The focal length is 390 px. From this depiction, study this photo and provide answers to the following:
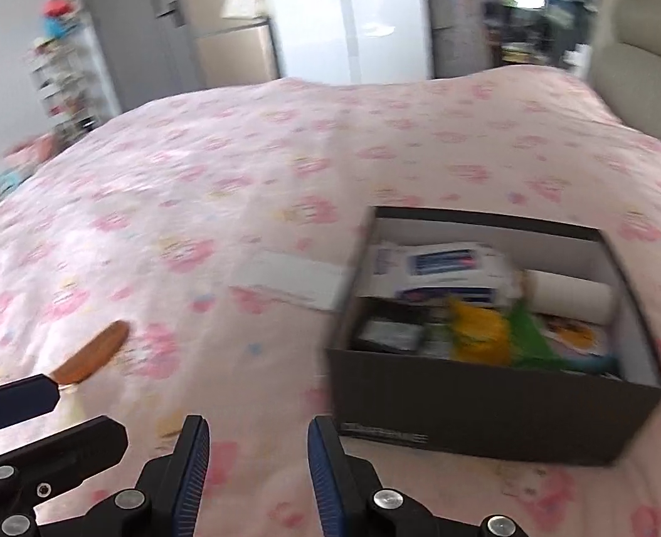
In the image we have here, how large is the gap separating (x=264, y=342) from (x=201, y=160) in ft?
1.959

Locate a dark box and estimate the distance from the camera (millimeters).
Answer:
[493,411], 269 millimeters

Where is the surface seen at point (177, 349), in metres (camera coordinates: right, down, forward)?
(-0.171, 0.090, 0.405)

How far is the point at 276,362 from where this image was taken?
15.25 inches

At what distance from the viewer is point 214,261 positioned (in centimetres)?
53.4

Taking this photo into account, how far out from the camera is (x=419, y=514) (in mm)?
70

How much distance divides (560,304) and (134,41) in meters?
3.110

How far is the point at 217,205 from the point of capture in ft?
2.166

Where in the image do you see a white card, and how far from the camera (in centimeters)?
(293, 277), 49.9 centimeters

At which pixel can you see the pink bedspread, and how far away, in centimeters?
[199, 198], 68.8 centimeters

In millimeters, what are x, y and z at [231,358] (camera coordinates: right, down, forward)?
(-104, 96, 393)

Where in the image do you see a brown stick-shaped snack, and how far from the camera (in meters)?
(93, 359), 0.389 meters

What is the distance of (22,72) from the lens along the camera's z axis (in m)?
1.743

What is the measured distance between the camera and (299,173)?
0.730 metres

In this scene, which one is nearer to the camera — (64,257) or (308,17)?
(64,257)

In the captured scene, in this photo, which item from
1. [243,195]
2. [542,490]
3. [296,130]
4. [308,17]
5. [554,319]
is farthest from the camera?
[308,17]

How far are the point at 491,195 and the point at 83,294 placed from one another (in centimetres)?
68.5

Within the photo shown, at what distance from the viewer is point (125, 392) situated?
1.166ft

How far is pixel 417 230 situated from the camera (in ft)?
1.509

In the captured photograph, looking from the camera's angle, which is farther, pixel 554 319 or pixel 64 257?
pixel 64 257

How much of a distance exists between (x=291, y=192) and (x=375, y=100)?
0.602m
